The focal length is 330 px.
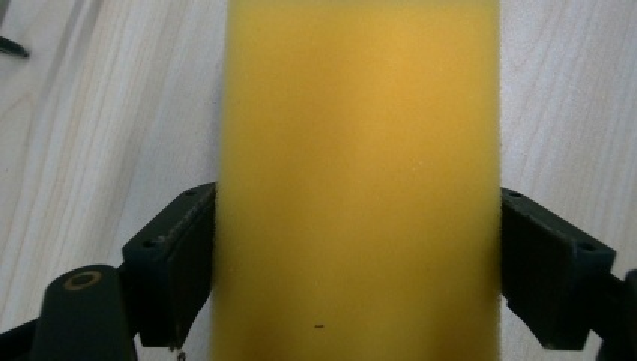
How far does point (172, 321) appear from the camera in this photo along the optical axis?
67mm

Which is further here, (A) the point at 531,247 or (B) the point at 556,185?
(B) the point at 556,185

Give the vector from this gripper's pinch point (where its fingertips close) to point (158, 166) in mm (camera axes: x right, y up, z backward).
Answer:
(-67, 13, -3)

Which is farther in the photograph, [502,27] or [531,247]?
[502,27]

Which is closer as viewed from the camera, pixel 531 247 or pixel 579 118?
pixel 531 247

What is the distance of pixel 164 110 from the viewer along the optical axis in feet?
0.386

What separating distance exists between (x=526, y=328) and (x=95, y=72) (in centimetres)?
17.5

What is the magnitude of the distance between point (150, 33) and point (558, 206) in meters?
0.157

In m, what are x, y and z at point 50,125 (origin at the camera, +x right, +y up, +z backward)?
(-0.099, 0.020, -0.119)

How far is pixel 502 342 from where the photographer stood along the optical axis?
0.109 m

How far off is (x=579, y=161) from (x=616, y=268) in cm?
3.6

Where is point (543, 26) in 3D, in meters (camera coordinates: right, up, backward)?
(0.079, 0.055, -0.114)

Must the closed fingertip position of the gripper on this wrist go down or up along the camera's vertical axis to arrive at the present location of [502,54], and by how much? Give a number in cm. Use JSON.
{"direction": "up", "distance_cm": 5.2}

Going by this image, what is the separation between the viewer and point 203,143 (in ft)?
0.382

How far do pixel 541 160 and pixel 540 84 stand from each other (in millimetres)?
26

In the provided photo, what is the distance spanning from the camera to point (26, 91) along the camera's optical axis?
120mm

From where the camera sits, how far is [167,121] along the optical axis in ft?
0.385

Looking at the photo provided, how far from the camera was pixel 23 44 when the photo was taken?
0.121 meters

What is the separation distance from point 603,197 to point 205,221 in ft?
0.421

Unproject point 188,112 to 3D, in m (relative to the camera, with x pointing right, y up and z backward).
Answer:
(-0.047, 0.025, -0.117)

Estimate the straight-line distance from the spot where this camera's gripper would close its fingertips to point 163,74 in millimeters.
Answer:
81

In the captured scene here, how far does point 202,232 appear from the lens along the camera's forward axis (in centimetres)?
7.8

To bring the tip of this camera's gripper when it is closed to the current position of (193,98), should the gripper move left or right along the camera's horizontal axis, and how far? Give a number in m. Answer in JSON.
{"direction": "left", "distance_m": 0.055}

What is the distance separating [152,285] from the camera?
0.212 feet
